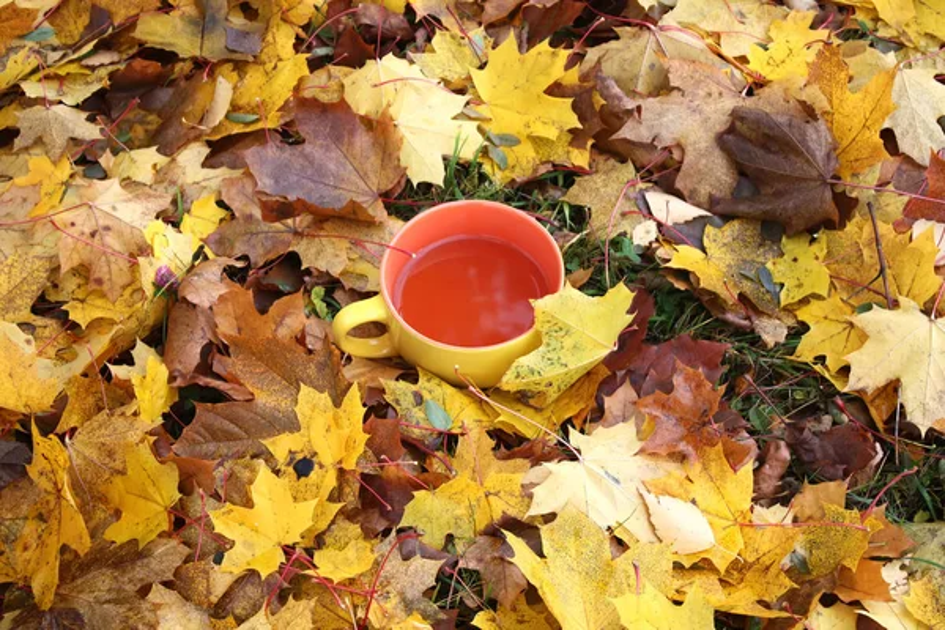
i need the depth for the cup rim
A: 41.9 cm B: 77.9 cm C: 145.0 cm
B
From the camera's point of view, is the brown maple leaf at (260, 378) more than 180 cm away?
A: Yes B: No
B
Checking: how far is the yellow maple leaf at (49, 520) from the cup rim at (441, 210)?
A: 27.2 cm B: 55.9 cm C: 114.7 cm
A
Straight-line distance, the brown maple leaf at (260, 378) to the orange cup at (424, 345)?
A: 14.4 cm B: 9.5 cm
B
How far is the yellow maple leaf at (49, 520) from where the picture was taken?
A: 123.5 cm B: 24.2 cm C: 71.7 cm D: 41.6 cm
C
